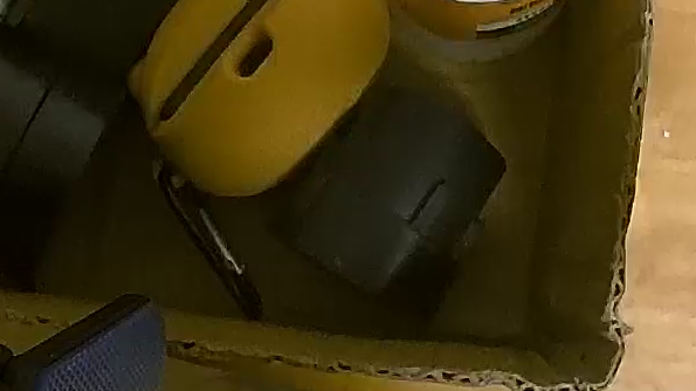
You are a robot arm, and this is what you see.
Prompt: Without touching the camera, which way should the black cylinder be moved sideways so that it's centred horizontally in the frame?
Response: Right

Prompt: The yellow rounded case at [259, 64] stays where it is. Does the small black box at [394, 193] need to be moved left or right to reach it?
Response: Left

Prompt: Which way, up or down in the image, would the small black box at [394, 193] have to slide to end up at the black cylinder?
Response: Up

Prompt: In this photo, which way must the yellow rounded case at [259, 64] travel vertically to reach the small black box at [394, 193]: up or down?
Response: Down

Prompt: Is the small black box at [394, 193] over 29 mm across? True or false?
Response: True

